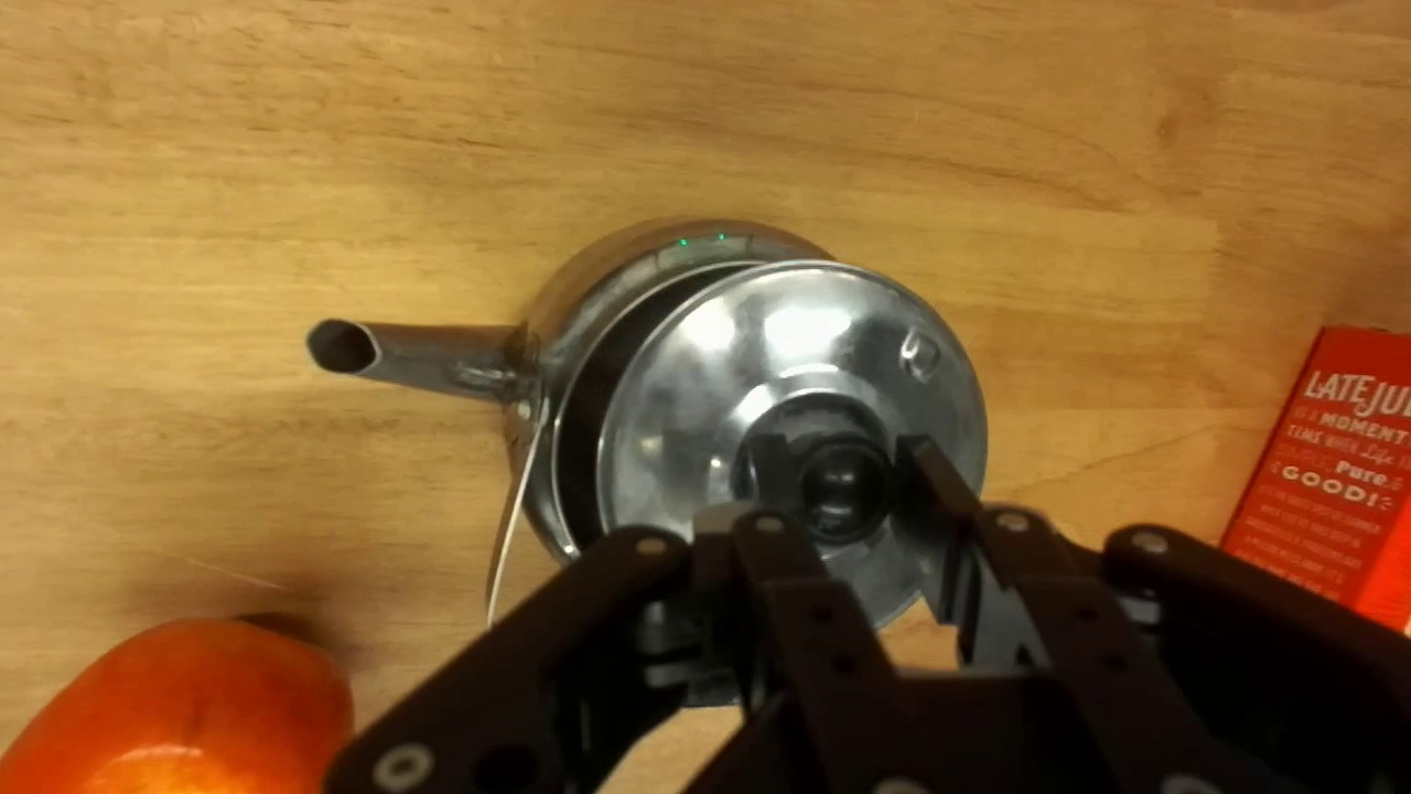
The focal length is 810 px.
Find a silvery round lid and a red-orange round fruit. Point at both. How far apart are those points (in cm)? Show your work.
Silvery round lid: pixel (800, 354), depth ~ 17.7 cm
Red-orange round fruit: pixel (207, 709), depth ~ 19.3 cm
Difference in the image plane ~ 16.2 cm
Depth difference = 19.3 - 17.7 = 1.6 cm
Distance = sqrt(difference in the image plane**2 + depth difference**2) = sqrt(16.2**2 + 1.6**2) = 16.3 cm
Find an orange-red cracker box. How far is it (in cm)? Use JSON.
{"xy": [1320, 525], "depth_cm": 32.1}
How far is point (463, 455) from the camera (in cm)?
26.4
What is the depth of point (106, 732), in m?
0.185
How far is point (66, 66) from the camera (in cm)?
21.2
